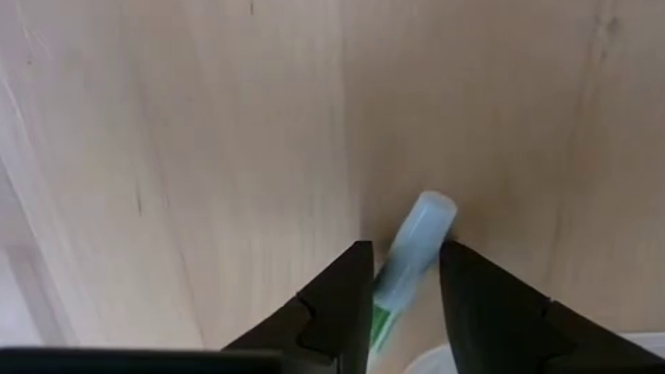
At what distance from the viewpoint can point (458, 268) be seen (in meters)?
0.09

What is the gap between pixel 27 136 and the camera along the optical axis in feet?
0.37

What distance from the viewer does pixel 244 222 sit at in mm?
112

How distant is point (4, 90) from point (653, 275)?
155 millimetres

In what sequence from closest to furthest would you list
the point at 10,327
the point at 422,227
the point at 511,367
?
the point at 511,367
the point at 422,227
the point at 10,327

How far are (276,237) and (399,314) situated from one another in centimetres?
3.7

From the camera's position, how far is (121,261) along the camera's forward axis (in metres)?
0.13

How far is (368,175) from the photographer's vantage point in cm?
10.1

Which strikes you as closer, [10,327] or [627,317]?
[627,317]

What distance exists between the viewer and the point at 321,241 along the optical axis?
0.367 feet

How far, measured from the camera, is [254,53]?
9.2 centimetres

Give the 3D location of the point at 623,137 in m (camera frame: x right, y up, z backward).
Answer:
(0.058, 0.010, -0.086)

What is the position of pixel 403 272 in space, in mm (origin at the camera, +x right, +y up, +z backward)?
(17, -20, -108)

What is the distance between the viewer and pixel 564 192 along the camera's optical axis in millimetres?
94

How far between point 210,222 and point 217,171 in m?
0.01

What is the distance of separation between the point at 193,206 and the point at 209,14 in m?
0.05

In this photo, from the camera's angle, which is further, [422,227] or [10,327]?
[10,327]

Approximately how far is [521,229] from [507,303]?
3.0cm

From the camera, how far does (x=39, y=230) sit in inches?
4.98

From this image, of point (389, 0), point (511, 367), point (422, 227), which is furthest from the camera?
point (422, 227)

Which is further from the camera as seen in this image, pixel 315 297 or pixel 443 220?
pixel 443 220

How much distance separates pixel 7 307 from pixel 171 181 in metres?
0.08

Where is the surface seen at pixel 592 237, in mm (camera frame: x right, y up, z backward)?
(58, -11, -98)
